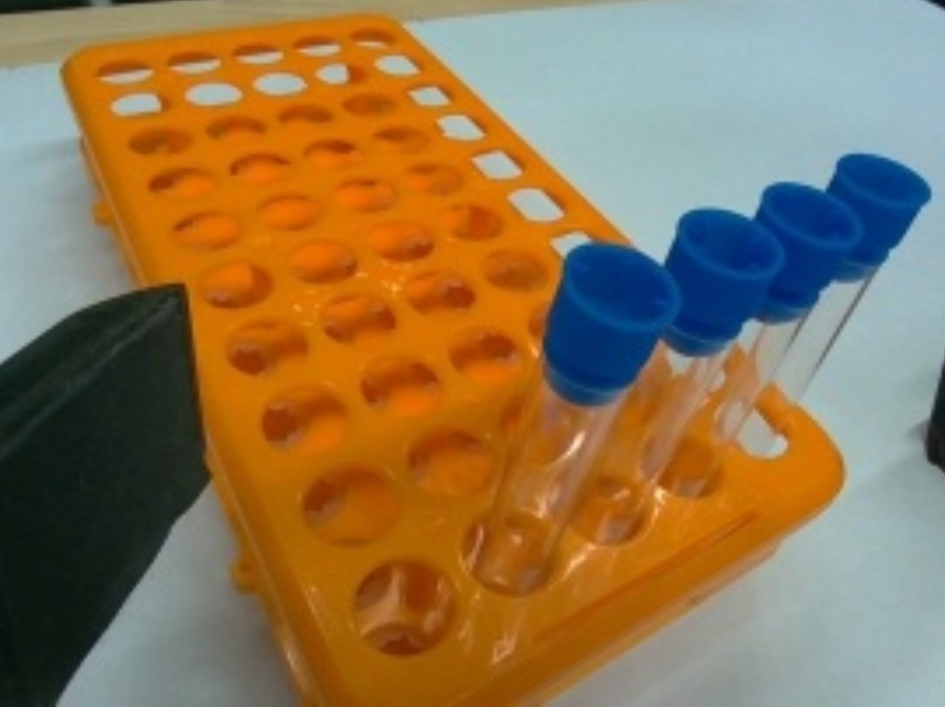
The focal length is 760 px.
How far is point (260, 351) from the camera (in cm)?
17.5
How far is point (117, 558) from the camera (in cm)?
7.2
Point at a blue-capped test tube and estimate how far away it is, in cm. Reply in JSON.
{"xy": [614, 306], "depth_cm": 10.3}
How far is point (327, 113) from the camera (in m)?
0.250
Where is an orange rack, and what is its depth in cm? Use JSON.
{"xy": [320, 187], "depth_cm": 21.8}
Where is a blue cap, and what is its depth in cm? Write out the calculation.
Location: (722, 260)
Edges: (679, 347), (743, 218)
Apparent size = √((743 - 679)² + (347 - 218)²) = 144 px
Actual size ≈ 2.2 cm
Distance = focal length × actual size / apparent size = 760 × 2.2 / 144 = 11.6 cm
